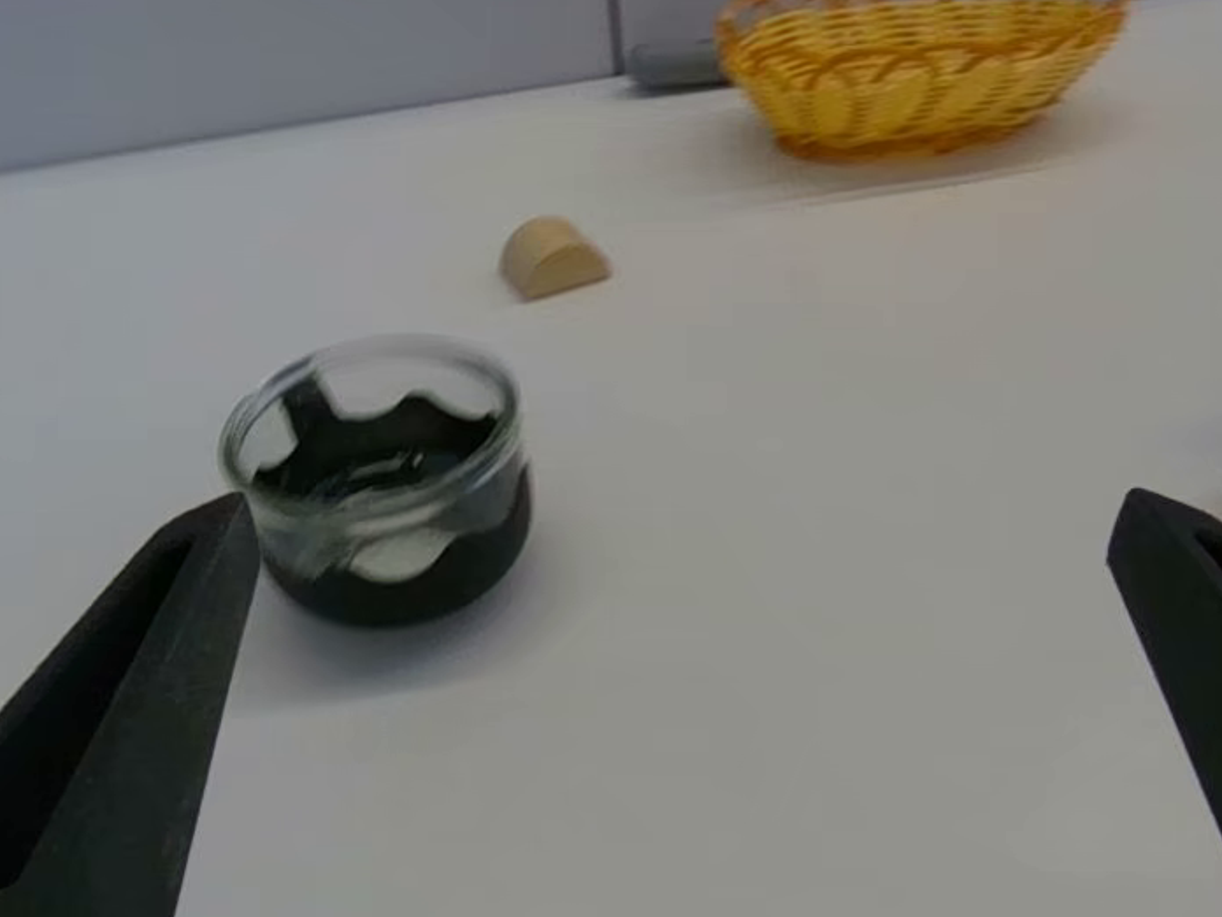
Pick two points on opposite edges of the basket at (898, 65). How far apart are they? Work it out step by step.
Real size ≈ 15.9 cm
Edge pixels: (737, 83), (1119, 30)
Size in pixels = sqrt((1119 - 737)^2 + (83 - 30)^2) = 386 px
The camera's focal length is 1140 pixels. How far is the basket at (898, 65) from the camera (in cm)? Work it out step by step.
Depth = focal length * real size / size in pixels = 1140 * 15.9 / 386 = 47.0 cm
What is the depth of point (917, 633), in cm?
28.4
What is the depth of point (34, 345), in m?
0.442
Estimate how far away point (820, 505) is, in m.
0.326
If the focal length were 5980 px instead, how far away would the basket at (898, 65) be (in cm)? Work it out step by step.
Depth = focal length * real size / size in pixels = 5980 * 15.9 / 386 = 246.3 cm
